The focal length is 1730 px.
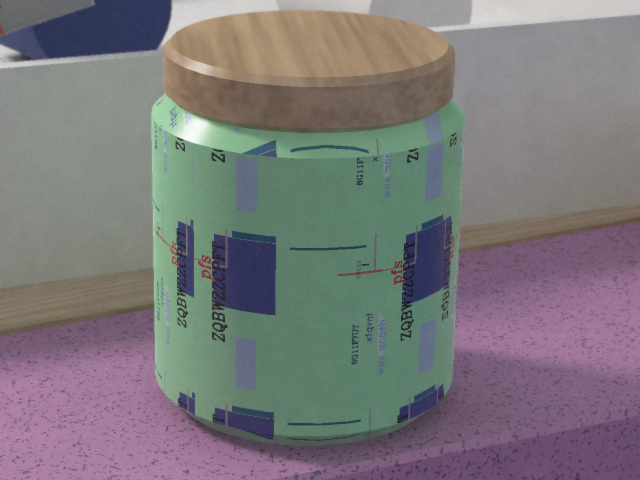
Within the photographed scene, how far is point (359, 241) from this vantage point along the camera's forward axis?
1.489 feet

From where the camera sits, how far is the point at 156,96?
578mm

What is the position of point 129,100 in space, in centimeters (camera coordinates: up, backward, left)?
(4.6, -57.4, 6.3)

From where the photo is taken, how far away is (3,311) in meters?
0.559

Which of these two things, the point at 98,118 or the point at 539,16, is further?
the point at 539,16

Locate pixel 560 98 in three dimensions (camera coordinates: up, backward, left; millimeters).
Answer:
(52, -641, -89)

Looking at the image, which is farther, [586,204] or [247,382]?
[586,204]

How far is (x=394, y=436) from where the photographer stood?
485 mm

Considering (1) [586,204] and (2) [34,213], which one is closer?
(2) [34,213]

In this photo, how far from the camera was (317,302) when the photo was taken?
458 mm

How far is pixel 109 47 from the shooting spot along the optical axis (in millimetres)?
761

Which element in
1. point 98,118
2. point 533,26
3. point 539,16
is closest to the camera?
point 98,118

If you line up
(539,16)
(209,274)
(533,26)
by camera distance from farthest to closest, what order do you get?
1. (539,16)
2. (533,26)
3. (209,274)

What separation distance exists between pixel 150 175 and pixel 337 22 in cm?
11.4

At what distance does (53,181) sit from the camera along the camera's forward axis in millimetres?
573

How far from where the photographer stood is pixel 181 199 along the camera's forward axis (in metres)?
0.464

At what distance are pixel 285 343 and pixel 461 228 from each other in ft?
0.631

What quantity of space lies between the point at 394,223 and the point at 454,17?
1.182ft

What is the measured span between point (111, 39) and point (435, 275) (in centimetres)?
32.6

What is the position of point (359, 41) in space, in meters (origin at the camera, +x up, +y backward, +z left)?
(0.055, -0.478, -0.011)

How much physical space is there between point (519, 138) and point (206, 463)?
8.80 inches

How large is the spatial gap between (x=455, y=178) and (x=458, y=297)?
0.115 m

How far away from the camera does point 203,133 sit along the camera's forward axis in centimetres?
45.5
